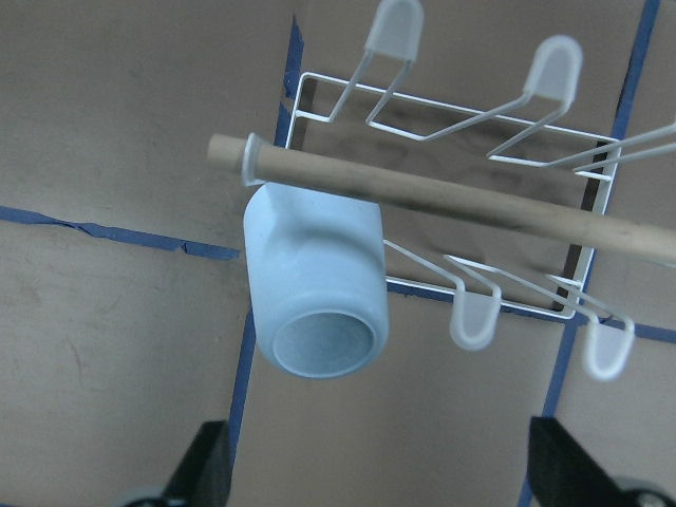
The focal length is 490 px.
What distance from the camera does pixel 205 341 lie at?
0.369 meters

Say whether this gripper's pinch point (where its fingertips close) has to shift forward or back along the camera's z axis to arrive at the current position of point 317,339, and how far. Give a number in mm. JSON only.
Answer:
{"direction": "forward", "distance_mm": 50}

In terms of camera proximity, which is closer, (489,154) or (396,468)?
(489,154)

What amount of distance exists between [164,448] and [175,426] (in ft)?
0.070

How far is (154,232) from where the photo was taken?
1.170 feet

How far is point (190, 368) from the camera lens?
0.372 metres

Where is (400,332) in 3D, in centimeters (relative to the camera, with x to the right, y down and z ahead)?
(4.3, 6.2, 36.8)

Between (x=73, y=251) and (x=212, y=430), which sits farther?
(x=73, y=251)

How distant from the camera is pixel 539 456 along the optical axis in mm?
138

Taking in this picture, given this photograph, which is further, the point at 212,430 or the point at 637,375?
the point at 637,375

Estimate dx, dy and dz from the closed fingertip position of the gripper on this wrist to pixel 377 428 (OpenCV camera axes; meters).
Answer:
(0.015, 0.078, 0.220)

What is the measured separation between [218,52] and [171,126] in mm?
61

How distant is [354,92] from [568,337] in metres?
0.241

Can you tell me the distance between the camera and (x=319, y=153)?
0.347m

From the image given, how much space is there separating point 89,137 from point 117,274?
0.327 feet

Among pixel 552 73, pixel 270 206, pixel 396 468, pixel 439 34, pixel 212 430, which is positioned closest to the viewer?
pixel 212 430

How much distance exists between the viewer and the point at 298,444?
38.1 cm

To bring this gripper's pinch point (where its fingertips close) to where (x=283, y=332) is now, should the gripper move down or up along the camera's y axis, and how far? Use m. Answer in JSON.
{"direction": "up", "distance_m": 0.026}

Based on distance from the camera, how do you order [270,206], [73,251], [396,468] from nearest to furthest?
[270,206] → [73,251] → [396,468]

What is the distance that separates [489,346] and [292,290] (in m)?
0.222

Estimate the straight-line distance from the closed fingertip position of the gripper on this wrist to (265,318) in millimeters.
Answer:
71

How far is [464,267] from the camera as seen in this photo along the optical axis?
0.360 m

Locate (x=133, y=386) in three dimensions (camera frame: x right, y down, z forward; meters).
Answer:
(-0.162, 0.104, 0.374)

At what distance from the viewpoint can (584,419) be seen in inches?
14.91

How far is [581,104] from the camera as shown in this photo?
344mm

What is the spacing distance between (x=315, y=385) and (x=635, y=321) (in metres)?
0.247

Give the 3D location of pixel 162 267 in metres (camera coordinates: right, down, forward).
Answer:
(-0.134, 0.013, 0.361)
